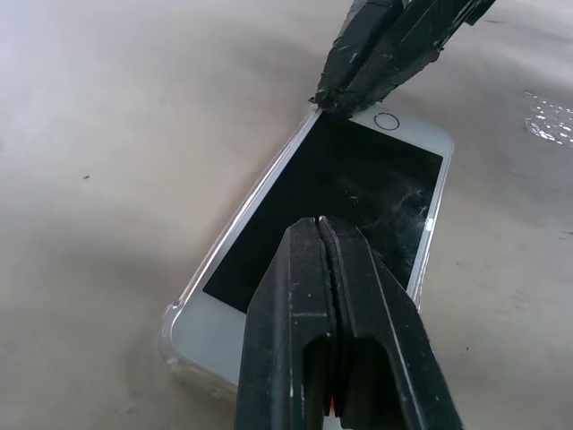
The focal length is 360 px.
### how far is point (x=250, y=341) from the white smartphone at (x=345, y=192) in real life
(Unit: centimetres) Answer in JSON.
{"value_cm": 7.6}

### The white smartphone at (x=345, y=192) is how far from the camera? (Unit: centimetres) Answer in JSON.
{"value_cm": 12.4}

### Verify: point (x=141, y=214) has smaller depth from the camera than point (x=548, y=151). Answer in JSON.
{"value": true}

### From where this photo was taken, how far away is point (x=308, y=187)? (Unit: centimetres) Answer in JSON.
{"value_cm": 12.3}

